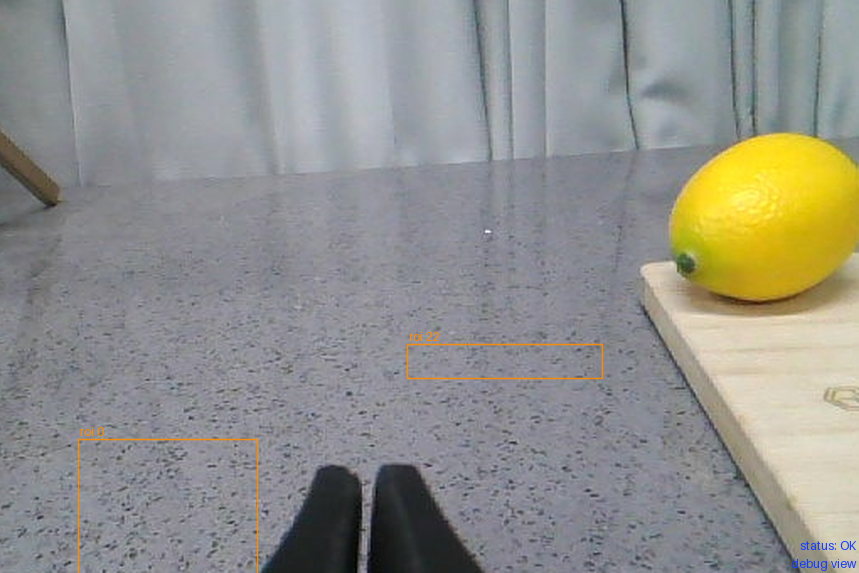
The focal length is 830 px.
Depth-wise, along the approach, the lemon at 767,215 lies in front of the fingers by 21.3 cm.
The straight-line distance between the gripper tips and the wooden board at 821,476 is 18.2 cm.
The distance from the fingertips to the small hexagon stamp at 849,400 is 22.6 cm.
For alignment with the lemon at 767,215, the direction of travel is right.
